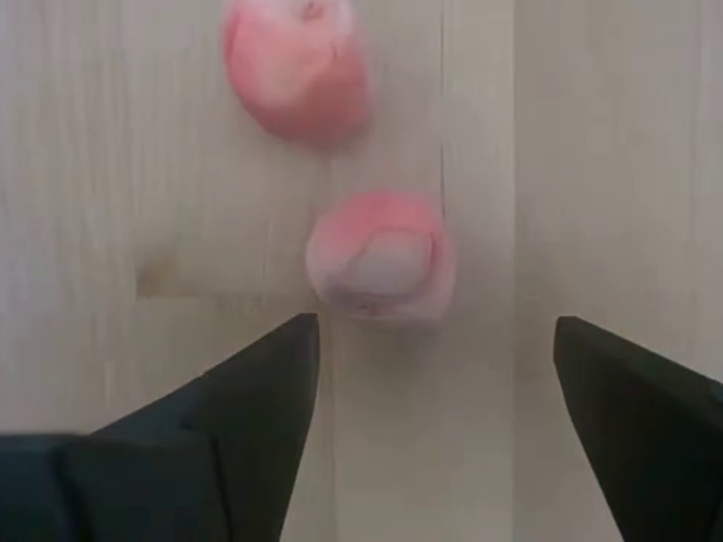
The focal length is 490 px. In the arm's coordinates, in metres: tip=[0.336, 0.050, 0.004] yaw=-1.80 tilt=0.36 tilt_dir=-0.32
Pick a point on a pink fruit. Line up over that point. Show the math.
Pink fruit: pixel (380, 256)
Going straight down, the gripper lands at: (430, 342)
Offset right in the picture ≈ -0.013 m
Offset up in the picture ≈ 0.021 m
Picture right, in the arm's axes = (cos(yaw), sin(yaw)) = (cos(-1.80), sin(-1.80)) = (-0.227, -0.974)
Picture up, in the arm's axes = (-sin(yaw), cos(yaw)) = (0.974, -0.227)
Move = offset right · picture right + offset up · picture up = -0.013 · (-0.227, -0.974) + 0.021 · (0.974, -0.227) = (0.023, 0.008) m
New position = tip + move = (0.336, 0.050) + (0.023, 0.008) = (0.359, 0.058) m
Distance to move = √(0.023² + 0.008²) = 0.024 m
Lined up to begin with (within 0.02 m)? 0.024 ≥ 0.02, so no
